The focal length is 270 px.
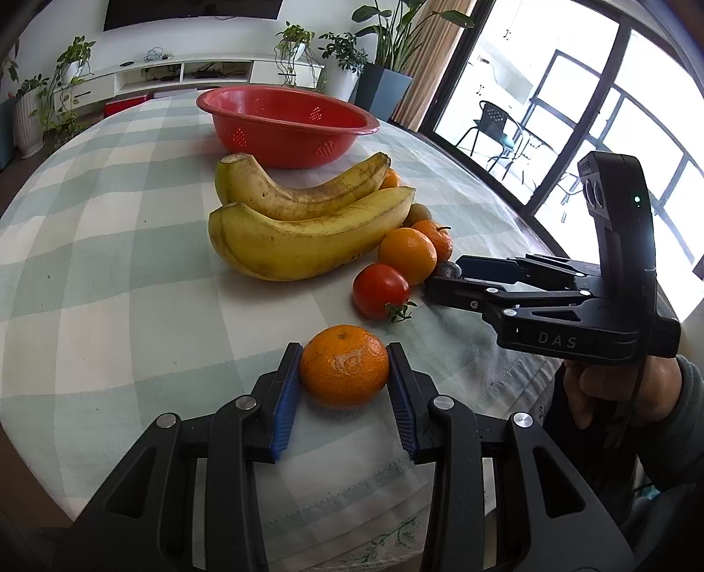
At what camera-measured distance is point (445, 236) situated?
0.647ft

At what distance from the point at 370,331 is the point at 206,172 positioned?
197 mm

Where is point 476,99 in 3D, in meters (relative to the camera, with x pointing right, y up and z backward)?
(1.461, 1.996, -2.226)

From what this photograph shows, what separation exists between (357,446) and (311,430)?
2.2 cm

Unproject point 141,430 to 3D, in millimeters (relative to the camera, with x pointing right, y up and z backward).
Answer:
(-87, -64, -79)

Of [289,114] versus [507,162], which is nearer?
[289,114]

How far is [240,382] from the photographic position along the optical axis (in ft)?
0.368

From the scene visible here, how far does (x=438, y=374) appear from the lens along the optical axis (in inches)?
5.62

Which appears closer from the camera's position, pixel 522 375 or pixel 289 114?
pixel 522 375

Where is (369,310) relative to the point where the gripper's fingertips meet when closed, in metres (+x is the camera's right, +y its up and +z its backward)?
(0.015, 0.019, -0.019)

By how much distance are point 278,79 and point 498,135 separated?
2015 mm

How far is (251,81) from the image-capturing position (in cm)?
142.6

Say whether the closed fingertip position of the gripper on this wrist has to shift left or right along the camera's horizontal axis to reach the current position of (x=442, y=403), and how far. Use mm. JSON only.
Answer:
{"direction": "right", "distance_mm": 32}

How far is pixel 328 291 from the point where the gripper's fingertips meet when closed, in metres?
0.046

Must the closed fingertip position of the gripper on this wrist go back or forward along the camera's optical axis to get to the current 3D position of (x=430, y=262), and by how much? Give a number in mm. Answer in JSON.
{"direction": "forward", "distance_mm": 42}

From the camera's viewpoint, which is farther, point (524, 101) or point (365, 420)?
point (524, 101)

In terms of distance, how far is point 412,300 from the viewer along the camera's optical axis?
18.1 cm

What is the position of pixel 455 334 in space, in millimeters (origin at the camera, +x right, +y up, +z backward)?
(75, -35, -169)

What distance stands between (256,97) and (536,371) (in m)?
0.419

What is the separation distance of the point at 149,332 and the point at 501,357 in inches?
8.57

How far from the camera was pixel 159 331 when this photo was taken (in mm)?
113

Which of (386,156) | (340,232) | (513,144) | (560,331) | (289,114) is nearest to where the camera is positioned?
(560,331)

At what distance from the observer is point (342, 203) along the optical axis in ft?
0.614

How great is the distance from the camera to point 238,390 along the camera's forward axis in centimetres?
10.9

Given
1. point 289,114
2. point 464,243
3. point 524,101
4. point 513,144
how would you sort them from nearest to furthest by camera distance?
point 464,243 → point 289,114 → point 513,144 → point 524,101

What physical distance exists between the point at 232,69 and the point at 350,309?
7.300 ft

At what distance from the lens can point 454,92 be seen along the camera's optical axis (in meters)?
2.091
